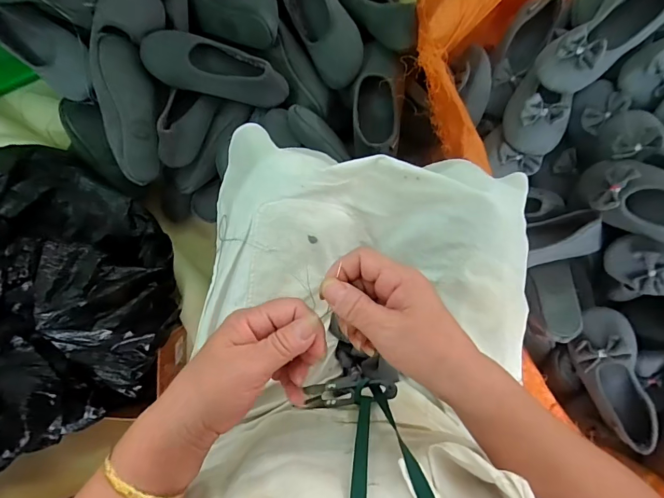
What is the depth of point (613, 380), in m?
0.634
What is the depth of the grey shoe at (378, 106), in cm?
69.8
